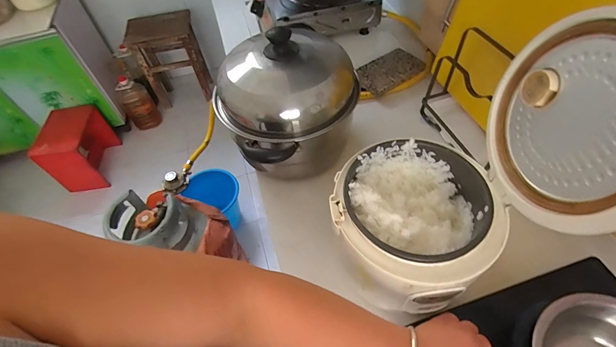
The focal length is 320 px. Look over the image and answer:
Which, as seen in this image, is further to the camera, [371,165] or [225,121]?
[225,121]

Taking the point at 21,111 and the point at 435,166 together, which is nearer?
the point at 435,166

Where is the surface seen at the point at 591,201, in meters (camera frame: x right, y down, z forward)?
(0.307, 0.030, 0.350)

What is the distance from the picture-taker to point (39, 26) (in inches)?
53.88

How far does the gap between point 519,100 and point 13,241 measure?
54.8 cm

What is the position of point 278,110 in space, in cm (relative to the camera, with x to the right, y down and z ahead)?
(-5.0, -10.9, 55.6)

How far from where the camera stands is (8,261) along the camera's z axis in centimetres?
18.1

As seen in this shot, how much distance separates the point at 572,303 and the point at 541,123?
24.1cm

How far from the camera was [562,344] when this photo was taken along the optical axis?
441 mm

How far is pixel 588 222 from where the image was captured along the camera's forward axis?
34.4 cm

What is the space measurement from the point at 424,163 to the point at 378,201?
0.133 meters

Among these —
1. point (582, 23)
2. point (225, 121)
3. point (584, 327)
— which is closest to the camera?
point (582, 23)

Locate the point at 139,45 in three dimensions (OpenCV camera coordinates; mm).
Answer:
(-923, -700, 1767)

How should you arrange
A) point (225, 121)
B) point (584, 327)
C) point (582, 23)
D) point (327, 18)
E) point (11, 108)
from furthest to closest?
point (11, 108) → point (327, 18) → point (225, 121) → point (584, 327) → point (582, 23)

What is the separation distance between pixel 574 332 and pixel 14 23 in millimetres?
1985

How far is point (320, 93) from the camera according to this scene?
568mm

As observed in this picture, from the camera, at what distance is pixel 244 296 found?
309 millimetres

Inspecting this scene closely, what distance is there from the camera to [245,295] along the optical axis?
0.311 meters

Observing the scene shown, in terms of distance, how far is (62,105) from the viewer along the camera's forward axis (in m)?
1.660

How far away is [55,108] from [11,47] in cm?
33.8

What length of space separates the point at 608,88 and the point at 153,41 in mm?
1952

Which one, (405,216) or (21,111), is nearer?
(405,216)

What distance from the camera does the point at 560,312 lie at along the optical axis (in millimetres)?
432
